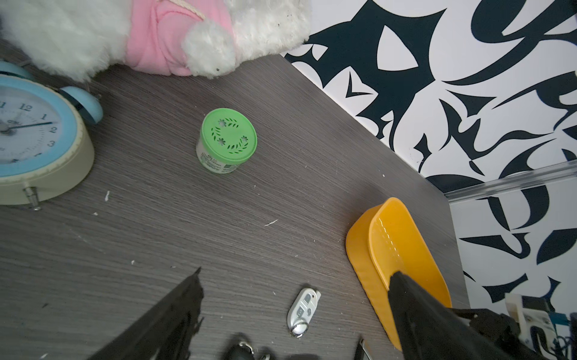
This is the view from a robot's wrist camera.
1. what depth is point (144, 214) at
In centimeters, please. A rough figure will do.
Depth: 22 centimeters.
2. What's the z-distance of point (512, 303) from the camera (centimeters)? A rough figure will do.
Its depth is about 31 centimeters.
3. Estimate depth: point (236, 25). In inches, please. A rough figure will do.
It's about 10 inches away.
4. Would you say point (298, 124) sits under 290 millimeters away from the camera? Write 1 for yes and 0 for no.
0
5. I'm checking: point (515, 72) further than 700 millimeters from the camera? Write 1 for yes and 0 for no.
0
